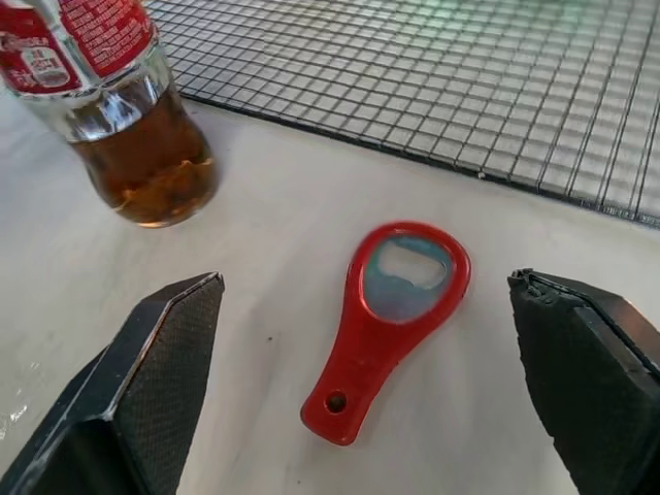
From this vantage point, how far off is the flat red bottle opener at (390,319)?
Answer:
It's roughly 14.3 cm from the lens.
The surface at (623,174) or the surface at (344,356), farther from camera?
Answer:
That's the surface at (623,174).
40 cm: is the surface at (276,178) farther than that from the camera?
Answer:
Nope.
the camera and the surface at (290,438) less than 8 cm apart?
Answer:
Nope.
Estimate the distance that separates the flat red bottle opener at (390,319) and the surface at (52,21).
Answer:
I'd say 14.5 cm.
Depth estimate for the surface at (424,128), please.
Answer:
20.6 cm or so.
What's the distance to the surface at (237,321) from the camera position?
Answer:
Looks like 15.8 cm.
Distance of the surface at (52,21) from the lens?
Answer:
Around 12.5 cm.
